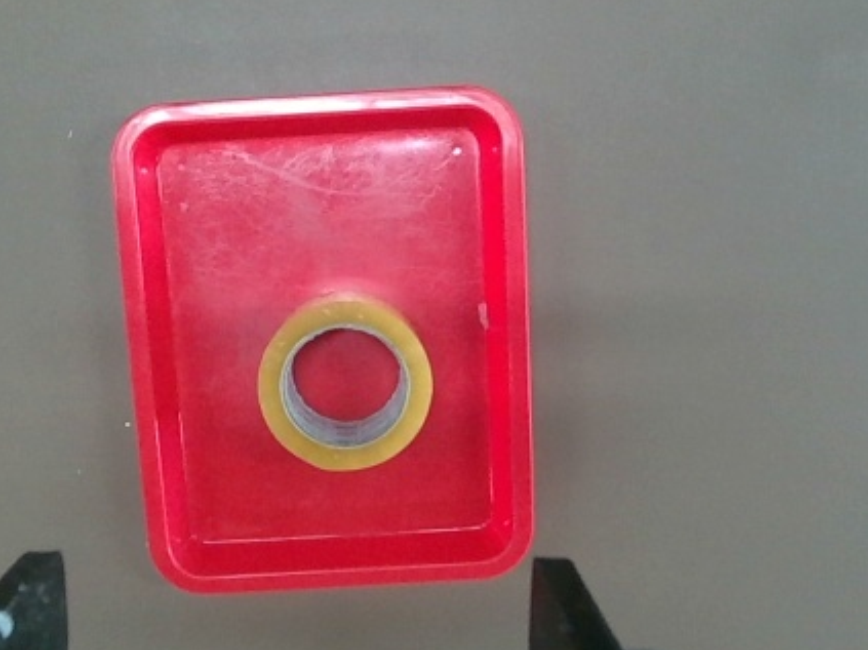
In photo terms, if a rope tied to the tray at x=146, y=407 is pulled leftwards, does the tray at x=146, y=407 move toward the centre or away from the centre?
Away from the centre
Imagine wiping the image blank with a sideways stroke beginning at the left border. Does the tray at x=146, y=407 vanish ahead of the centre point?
Yes
